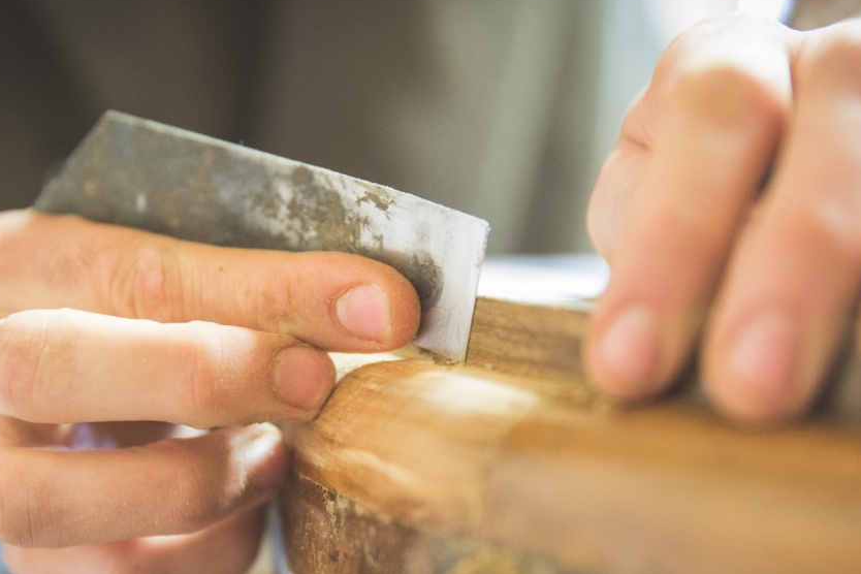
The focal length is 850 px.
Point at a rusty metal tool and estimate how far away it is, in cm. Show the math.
Location: (272, 212)
Edge pixels: (70, 156), (479, 267)
Size in pixels = √((479 - 70)² + (267 - 156)²) = 424 px
Real size ≈ 7.0 cm
Distance from the camera = focal length × real size / size in pixels = 850 × 7.0 / 424 = 14.0 cm
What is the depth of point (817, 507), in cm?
8.6
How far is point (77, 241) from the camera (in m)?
0.15
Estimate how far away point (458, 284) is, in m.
0.14
